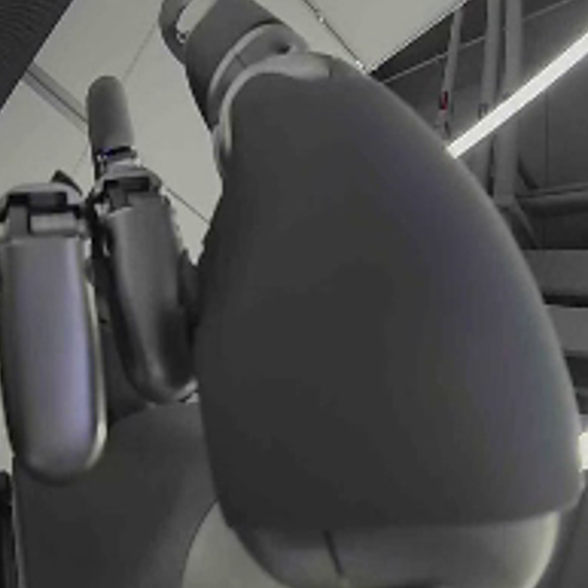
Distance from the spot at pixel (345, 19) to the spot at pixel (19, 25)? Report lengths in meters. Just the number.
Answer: 1.344
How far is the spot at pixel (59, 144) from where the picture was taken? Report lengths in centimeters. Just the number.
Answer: 103.0
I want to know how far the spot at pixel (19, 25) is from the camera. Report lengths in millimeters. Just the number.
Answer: 500
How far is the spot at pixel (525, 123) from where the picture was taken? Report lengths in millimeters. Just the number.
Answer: 2752
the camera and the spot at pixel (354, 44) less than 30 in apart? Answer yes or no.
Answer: no
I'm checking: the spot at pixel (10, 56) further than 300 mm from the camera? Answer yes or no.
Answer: yes
